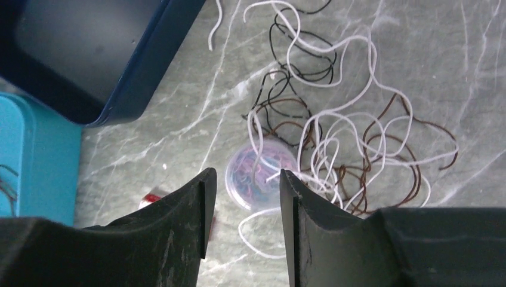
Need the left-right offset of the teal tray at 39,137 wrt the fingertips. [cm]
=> left: 17.7
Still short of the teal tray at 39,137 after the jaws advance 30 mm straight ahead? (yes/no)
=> Yes
